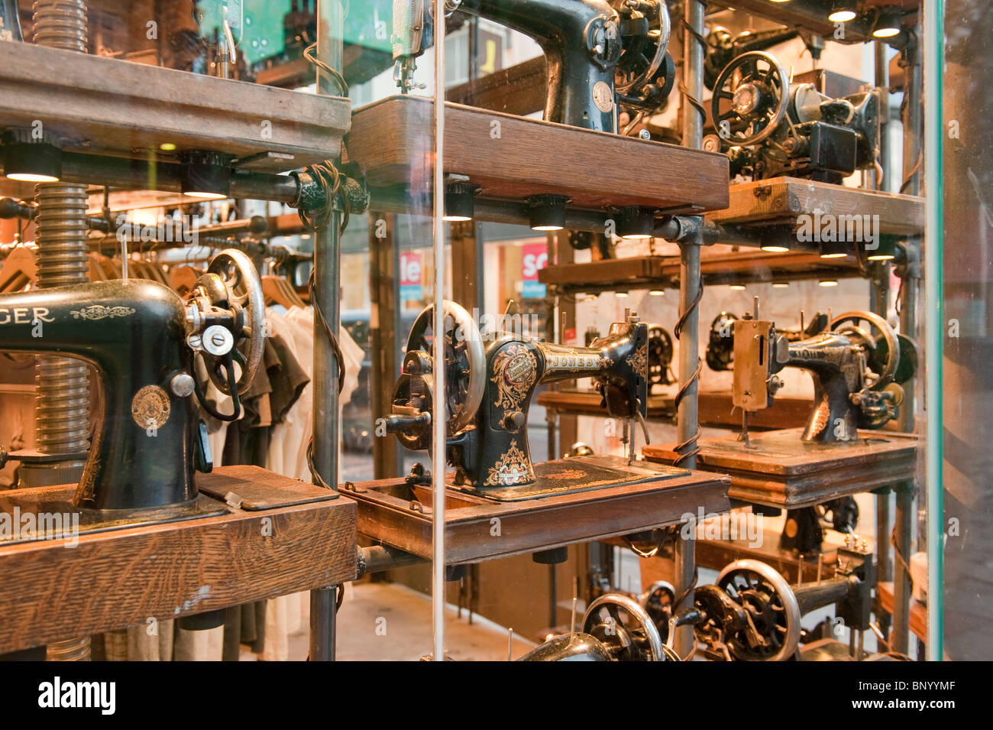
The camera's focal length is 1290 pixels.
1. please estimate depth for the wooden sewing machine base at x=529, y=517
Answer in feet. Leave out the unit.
5.4
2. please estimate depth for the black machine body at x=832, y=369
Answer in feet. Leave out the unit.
7.4
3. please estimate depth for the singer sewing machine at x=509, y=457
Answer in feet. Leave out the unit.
5.6
